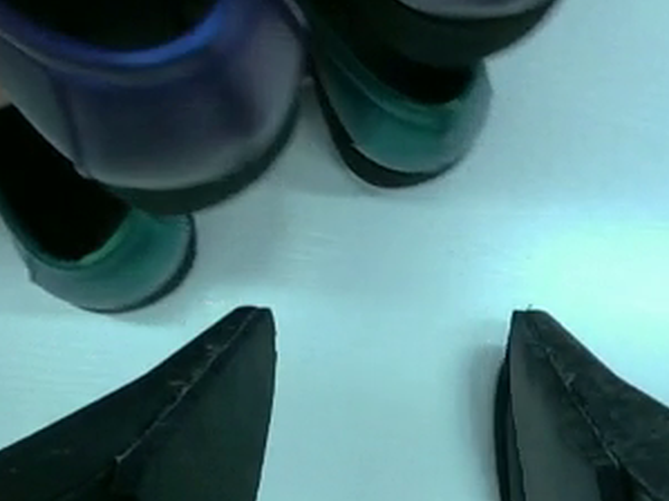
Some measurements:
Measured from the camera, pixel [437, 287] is 48 centimeters away.
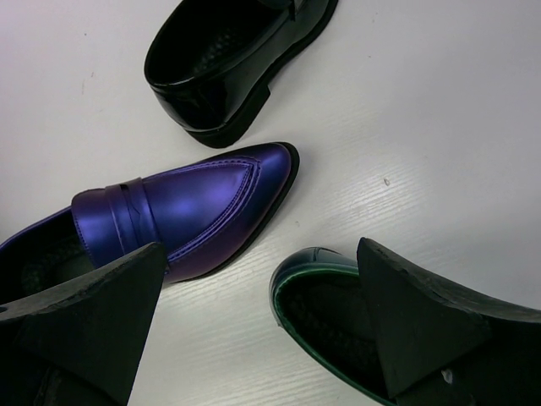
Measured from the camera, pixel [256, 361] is 31 centimeters away.
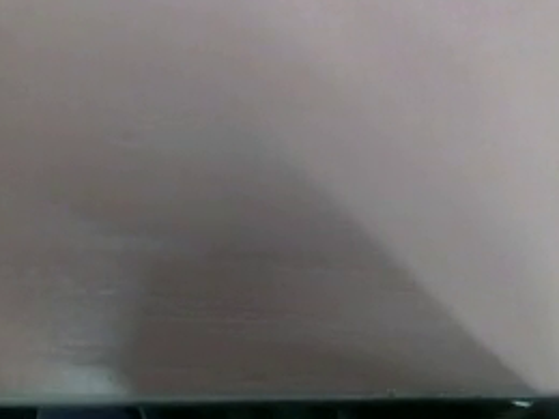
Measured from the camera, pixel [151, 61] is 7 centimeters away.
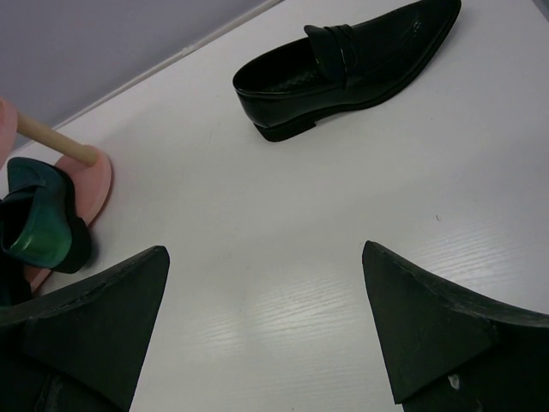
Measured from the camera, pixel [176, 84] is 64 centimeters away.
